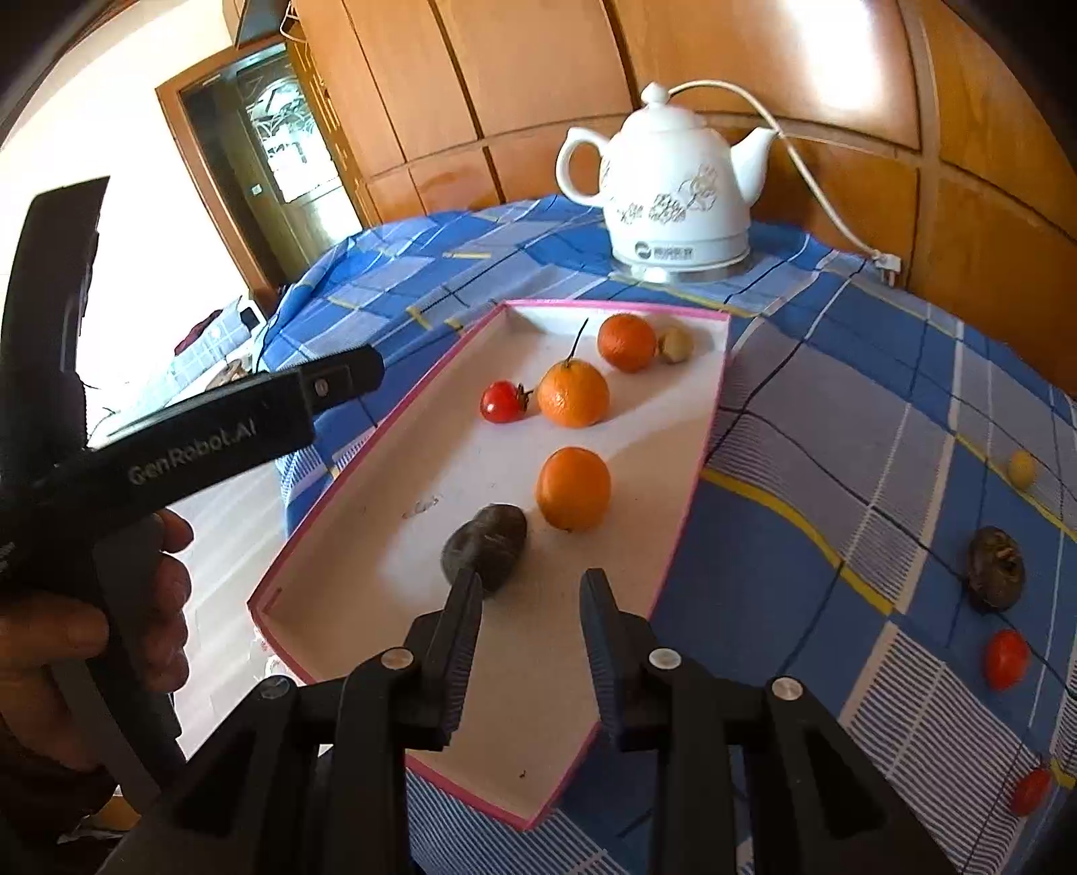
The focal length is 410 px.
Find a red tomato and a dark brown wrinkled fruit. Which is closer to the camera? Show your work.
Red tomato: at (503, 402), depth ≈ 25.0 cm
Dark brown wrinkled fruit: at (488, 545), depth ≈ 17.6 cm
Depths: 17.6 < 25.0
Closer to the camera: dark brown wrinkled fruit
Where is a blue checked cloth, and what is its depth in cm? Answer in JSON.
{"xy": [869, 427], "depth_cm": 19.0}
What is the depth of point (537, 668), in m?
0.158
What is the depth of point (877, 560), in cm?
14.4
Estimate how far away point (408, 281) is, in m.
0.544
